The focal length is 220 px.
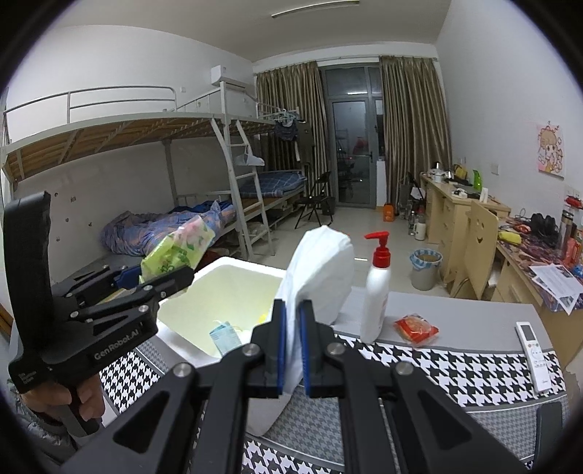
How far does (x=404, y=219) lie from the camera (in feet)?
10.258

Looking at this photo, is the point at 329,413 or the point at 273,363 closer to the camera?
the point at 273,363

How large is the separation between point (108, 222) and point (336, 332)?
232.1cm

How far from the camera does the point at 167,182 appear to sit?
7.539 feet

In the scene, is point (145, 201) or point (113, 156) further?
point (145, 201)

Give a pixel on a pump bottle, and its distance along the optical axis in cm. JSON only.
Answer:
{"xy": [377, 299], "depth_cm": 31.7}

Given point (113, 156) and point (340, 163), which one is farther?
point (340, 163)

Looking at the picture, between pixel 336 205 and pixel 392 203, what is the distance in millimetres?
1054

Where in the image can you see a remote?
(532, 350)

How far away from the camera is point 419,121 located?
2683 millimetres

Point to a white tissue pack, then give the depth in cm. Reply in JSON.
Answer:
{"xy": [321, 277], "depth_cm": 12.5}

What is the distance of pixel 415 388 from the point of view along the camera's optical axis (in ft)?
0.175

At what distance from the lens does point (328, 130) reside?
344.2 cm

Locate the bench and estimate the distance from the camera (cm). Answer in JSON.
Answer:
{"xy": [456, 325], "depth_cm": 34.8}

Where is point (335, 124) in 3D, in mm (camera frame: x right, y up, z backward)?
(770, 2167, -3434)

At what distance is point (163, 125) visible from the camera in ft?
4.677

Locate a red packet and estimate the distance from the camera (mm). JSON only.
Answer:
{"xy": [415, 326], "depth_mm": 345}

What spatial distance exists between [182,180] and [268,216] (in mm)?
1322

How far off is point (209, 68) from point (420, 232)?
3812mm

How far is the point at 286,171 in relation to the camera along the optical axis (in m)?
3.746

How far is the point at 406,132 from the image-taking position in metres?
2.846

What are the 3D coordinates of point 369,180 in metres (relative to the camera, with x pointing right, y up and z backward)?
(1.352, 1.182, -3.615)
